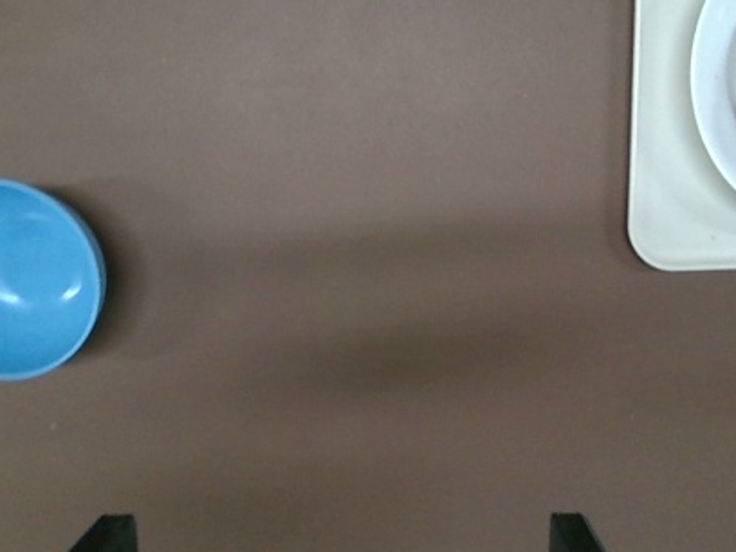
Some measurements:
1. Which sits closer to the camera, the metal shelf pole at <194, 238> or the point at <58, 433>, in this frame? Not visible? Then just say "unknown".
unknown
2. Guess how far the white plate at <727, 60> is from the lens. Use cm. Digits only. Not visible? Then just say "unknown".
46
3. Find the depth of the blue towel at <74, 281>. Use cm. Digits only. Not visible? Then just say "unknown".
unknown
